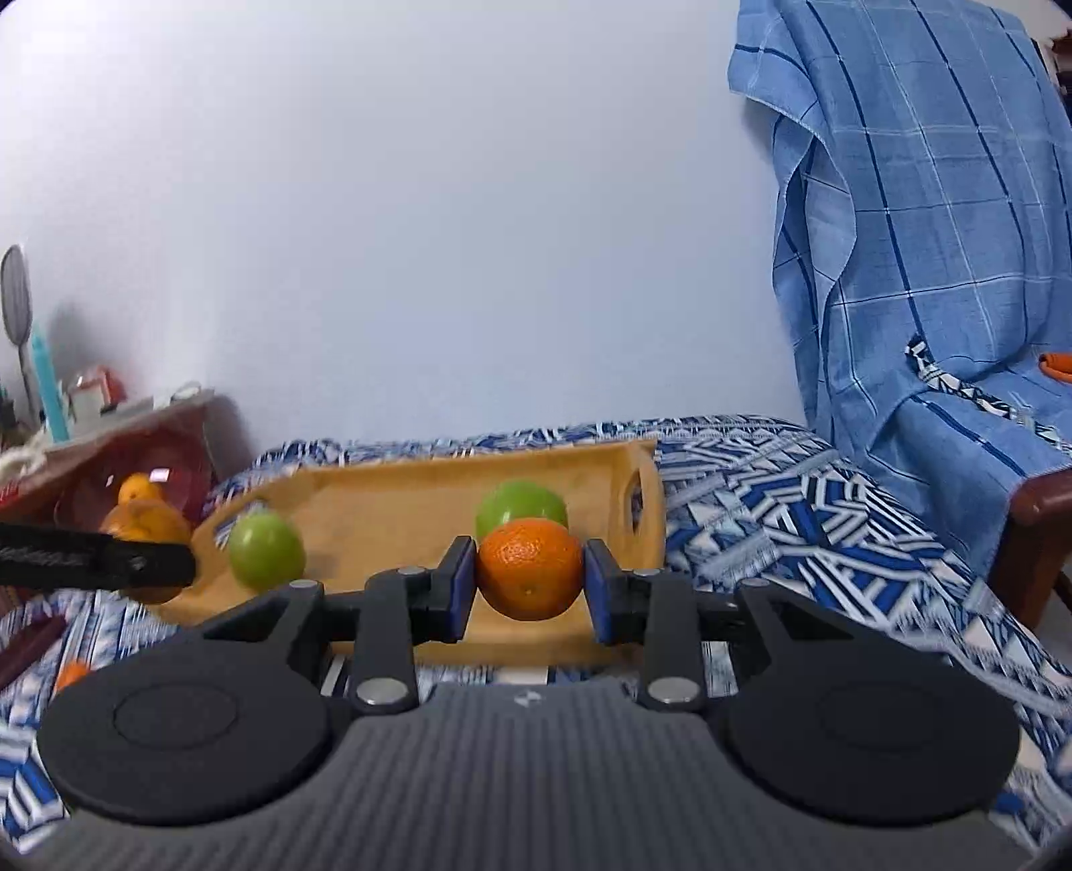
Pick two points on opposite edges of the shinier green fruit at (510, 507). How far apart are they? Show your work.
Physical span: about 5.2 cm
Edges: (476, 513), (563, 500)
Apparent span = sqrt((563 - 476)^2 + (513 - 500)^2) = 88 px
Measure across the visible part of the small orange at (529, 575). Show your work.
Physical span: about 2.9 cm
Edges: (529, 517), (529, 620)
Apparent span = 620 - 517 = 103 px
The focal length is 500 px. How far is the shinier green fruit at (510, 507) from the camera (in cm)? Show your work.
Distance = focal length * physical span / apparent span = 500 * 5.2 / 88 = 29.5 cm
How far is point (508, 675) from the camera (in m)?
0.23
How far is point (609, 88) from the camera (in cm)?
57.2
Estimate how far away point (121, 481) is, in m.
0.47
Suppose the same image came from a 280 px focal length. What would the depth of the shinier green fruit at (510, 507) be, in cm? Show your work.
Distance = focal length * physical span / apparent span = 280 * 5.2 / 88 = 16.5 cm
